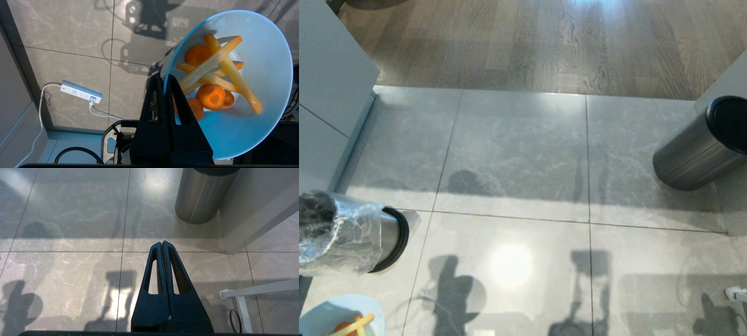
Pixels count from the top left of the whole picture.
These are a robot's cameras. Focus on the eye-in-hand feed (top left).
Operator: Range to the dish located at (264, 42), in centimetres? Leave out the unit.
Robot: 14
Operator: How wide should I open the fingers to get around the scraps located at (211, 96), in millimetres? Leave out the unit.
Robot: 29
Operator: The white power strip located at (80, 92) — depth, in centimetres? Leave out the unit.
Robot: 79
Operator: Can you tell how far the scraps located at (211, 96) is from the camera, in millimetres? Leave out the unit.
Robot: 156
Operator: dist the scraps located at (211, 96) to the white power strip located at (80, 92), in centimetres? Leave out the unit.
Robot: 77
